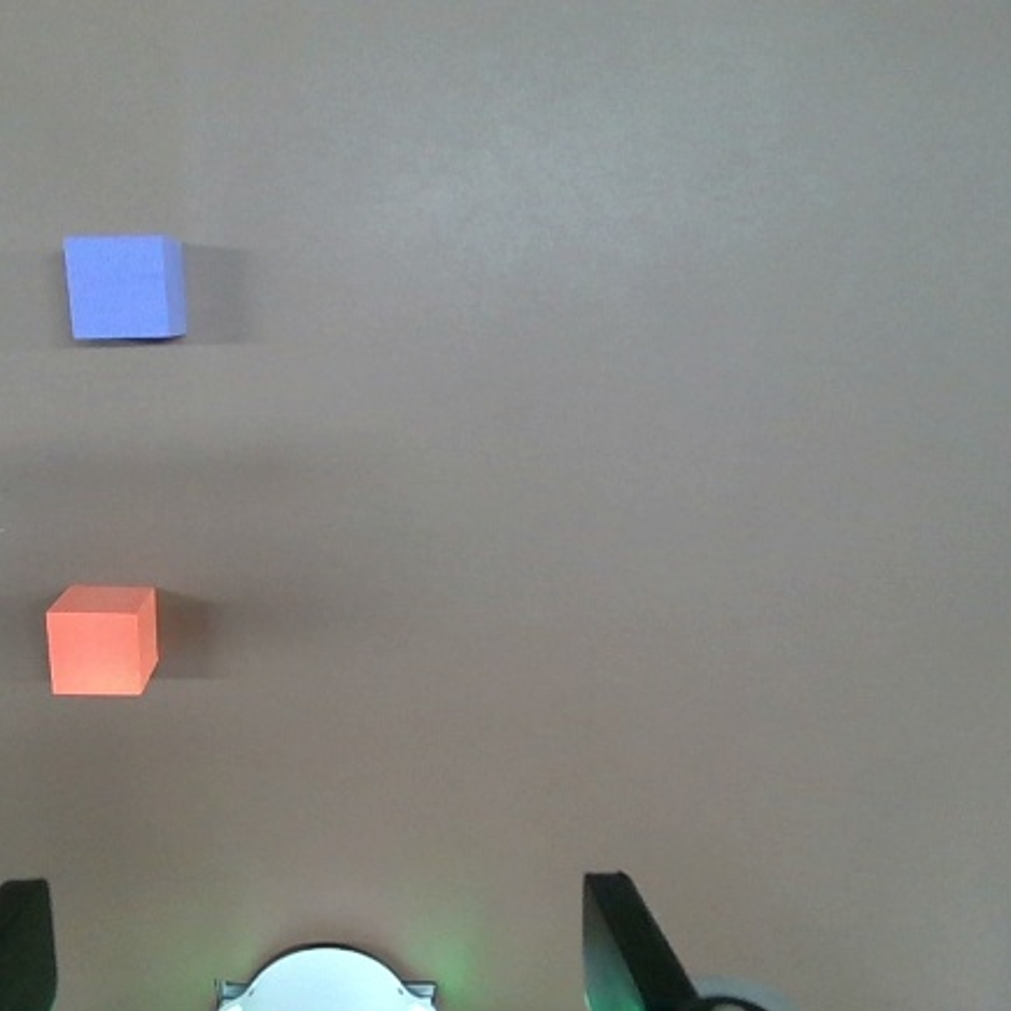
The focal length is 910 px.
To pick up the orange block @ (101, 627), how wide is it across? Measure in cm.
7.0 cm

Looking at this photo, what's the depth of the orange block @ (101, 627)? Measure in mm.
613 mm

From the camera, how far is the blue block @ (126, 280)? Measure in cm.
54.8 cm

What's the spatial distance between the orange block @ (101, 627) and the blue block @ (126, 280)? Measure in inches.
9.0 in

